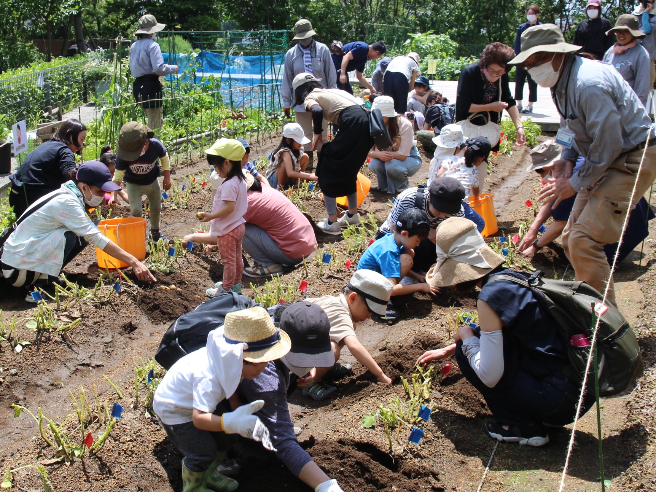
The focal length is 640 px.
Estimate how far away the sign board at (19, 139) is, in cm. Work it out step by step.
Edges: (20, 121), (20, 153)
Actual span ≈ 27.0 cm
Apparent span = 153 − 121 = 32 px
Depth = focal length × actual span ÷ apparent span = 640 × 27.0 ÷ 32 = 540.0 cm
